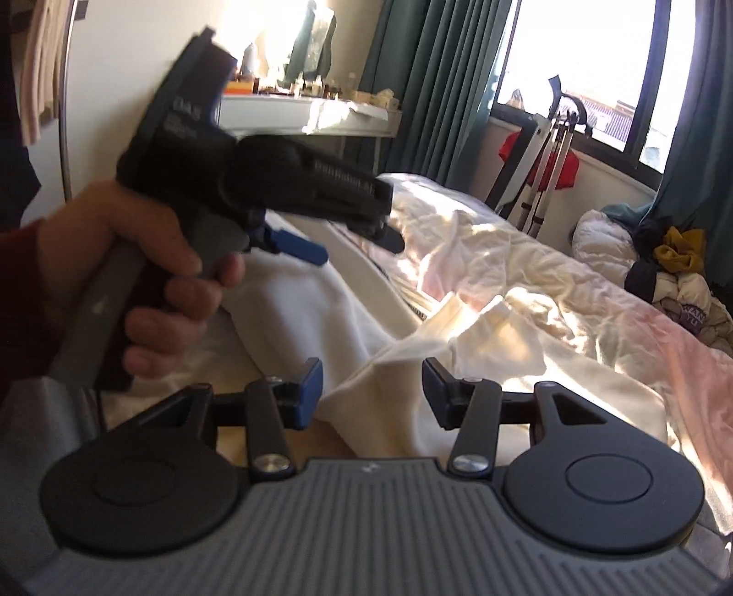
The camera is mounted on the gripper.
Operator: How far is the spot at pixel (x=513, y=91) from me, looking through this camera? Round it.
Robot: 60 in
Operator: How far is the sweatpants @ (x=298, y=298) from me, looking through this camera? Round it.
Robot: 10 in
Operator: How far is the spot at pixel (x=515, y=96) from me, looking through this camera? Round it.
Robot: 61 in
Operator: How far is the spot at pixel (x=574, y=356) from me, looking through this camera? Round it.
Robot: 13 in
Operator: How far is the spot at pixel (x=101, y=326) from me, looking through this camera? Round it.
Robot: 5 in
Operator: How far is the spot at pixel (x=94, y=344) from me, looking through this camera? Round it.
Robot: 5 in
